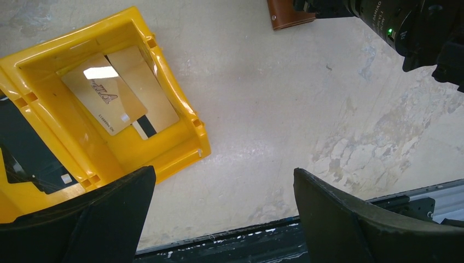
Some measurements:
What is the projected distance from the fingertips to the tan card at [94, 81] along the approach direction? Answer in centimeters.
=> Roughly 14.6 cm.
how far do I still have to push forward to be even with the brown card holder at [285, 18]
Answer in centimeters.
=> Roughly 25.2 cm.
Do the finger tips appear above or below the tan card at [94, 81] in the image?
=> Below.
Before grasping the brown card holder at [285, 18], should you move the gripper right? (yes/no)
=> Yes.
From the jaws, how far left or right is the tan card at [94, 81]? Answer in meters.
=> Left: 0.157 m.
